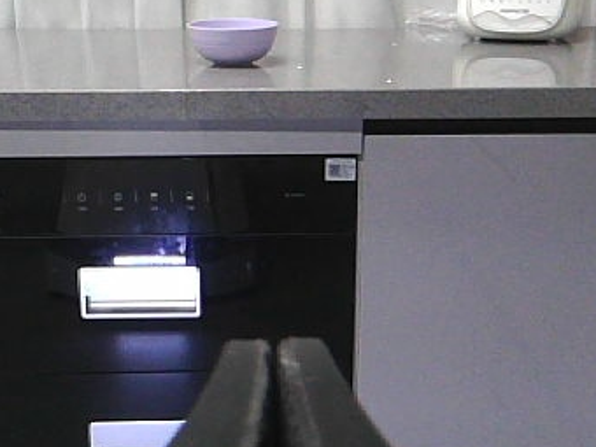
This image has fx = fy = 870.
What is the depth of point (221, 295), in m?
1.193
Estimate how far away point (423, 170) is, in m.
1.138
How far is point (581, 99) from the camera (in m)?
1.097
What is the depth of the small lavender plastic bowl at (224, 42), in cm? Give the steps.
Real size ≈ 11.5 cm
Edges: (193, 42), (274, 42)
Size in pixels = 274 - 193 = 81 px
Distance = focal length × real size / size in pixels = 870 × 11.5 / 81 = 123.5 cm
